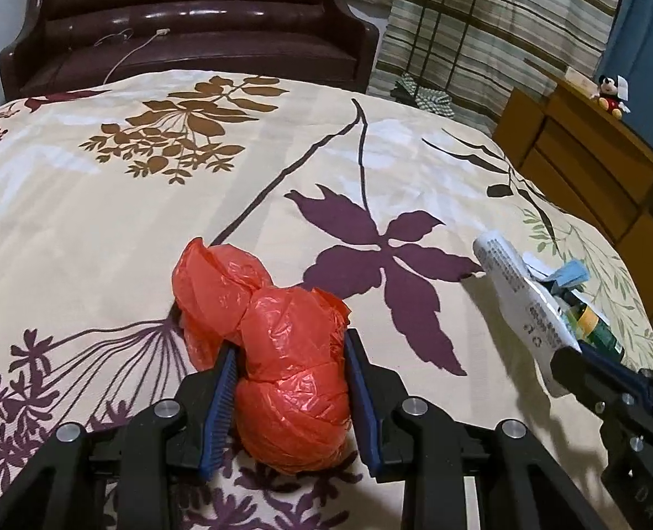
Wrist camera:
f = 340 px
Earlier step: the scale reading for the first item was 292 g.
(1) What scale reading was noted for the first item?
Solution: 292 g
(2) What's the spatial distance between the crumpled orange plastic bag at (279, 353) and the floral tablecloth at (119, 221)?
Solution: 0.137 m.
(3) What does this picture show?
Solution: Black gripper jaws are around a knotted red-orange plastic bag on a patterned cloth, with another gripper by a white package, and a sofa and wooden drawers behind.
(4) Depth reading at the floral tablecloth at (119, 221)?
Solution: 0.168 m.
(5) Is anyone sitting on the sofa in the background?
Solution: No, nobody is.
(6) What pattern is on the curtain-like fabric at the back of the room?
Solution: It has stripes running across it.
